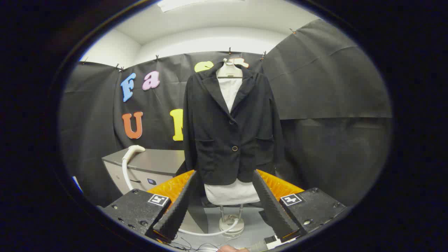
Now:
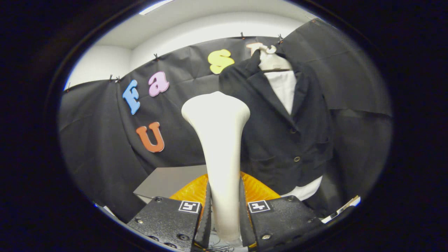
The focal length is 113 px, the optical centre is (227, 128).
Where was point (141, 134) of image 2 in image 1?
[126, 120]
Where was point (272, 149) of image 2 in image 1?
[210, 133]
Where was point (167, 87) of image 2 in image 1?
[157, 84]
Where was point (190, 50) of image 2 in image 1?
[183, 58]
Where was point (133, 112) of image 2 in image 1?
[124, 100]
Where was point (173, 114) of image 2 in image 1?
[156, 108]
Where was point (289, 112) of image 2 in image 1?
[229, 107]
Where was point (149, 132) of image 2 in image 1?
[133, 119]
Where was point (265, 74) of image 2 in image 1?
[218, 79]
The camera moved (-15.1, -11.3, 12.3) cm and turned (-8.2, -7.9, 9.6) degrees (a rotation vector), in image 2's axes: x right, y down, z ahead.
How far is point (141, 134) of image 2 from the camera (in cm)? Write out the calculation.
In image 1: (126, 120)
Lens distortion: too large to triangulate
Depth ~ 81.8 cm
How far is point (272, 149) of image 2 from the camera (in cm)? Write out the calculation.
In image 1: (210, 133)
Lens distortion: too large to triangulate
Depth ~ 33.6 cm
